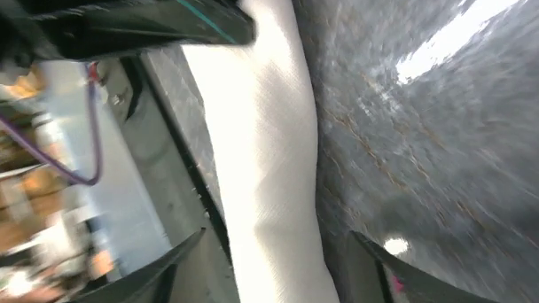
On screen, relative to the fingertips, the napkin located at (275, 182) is higher.
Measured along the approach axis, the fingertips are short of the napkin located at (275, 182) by 26 mm.
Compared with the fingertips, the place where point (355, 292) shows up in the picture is lower.
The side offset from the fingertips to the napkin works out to 1 mm to the left.
